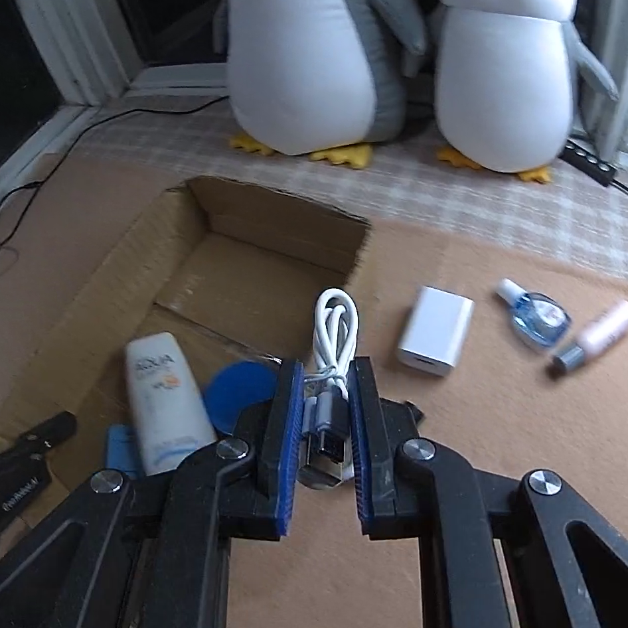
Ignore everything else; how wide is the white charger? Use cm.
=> around 3.7 centimeters
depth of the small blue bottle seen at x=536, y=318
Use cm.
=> around 23.8 centimeters
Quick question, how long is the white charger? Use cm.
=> around 5.2 centimeters
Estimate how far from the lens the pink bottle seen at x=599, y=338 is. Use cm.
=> around 21.7 centimeters
